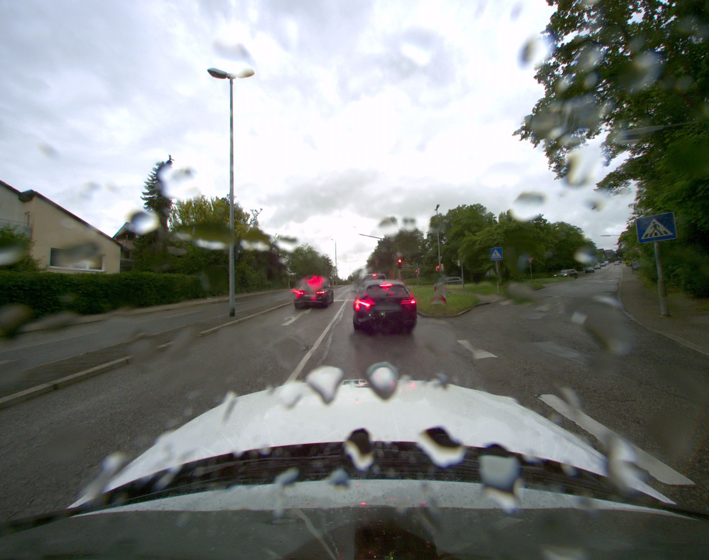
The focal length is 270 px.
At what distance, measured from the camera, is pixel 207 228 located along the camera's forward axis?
27049 millimetres

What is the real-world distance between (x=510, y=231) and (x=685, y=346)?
56.4 feet

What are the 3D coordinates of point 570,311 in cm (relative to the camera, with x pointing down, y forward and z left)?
(119, 1026, -842)

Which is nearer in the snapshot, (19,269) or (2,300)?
(2,300)

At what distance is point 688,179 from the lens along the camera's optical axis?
258 inches

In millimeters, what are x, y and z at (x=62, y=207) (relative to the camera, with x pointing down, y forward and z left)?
(-5526, 21308, 22317)

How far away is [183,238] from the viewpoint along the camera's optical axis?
95.1 feet

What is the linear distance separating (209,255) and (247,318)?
61.7ft

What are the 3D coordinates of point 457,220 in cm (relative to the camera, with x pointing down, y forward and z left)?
(-1037, 4717, -1835)

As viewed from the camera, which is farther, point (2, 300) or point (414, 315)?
point (2, 300)

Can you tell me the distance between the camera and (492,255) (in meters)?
18.6

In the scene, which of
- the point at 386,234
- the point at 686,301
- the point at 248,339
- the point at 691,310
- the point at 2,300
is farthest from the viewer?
the point at 386,234

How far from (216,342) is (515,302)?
13.6 m

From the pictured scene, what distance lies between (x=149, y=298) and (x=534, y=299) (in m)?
24.2

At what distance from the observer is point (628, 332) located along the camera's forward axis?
21.2ft

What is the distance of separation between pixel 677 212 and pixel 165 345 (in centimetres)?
1464

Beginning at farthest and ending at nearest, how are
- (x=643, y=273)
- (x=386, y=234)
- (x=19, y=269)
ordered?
(x=386, y=234), (x=643, y=273), (x=19, y=269)

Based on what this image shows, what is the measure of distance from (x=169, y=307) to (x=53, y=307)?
545cm

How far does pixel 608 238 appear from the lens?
9.06 meters

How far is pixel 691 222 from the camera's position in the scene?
806cm

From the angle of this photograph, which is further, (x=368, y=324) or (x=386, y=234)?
(x=386, y=234)

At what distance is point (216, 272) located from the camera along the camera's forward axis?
2730cm

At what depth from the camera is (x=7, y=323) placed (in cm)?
1145
